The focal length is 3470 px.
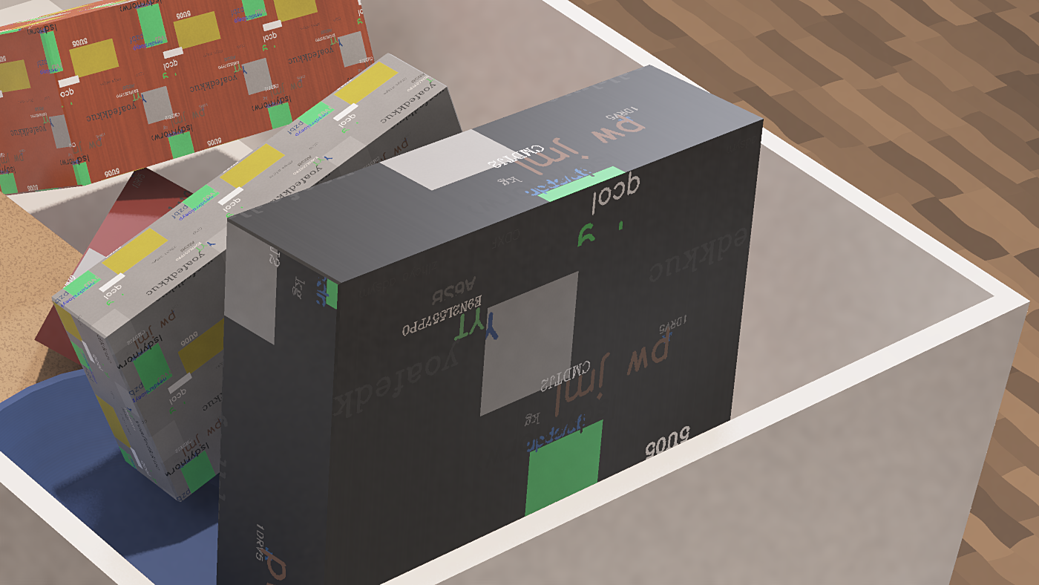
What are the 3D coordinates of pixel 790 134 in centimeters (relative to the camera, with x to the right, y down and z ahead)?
(24.5, -14.4, 314.5)

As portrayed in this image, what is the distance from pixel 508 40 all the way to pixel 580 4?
1800 mm

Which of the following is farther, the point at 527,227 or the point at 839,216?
the point at 839,216

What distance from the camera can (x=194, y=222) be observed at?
1.283 metres

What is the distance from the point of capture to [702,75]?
10.528ft

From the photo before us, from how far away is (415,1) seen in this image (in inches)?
60.26

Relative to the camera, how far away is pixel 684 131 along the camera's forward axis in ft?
4.161

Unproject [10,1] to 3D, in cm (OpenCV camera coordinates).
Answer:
(-25.3, -14.4, 172.4)

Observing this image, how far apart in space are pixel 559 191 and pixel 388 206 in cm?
6.3

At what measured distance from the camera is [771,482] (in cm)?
126.1

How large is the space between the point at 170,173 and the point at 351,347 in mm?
475

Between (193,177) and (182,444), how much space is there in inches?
13.82

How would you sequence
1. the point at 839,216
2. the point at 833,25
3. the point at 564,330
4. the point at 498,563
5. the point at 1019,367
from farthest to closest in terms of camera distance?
1. the point at 833,25
2. the point at 1019,367
3. the point at 839,216
4. the point at 564,330
5. the point at 498,563

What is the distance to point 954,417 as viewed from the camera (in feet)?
4.390

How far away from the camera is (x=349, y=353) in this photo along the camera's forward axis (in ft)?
3.825

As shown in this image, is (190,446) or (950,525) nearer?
(190,446)

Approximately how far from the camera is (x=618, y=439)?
129.6 cm
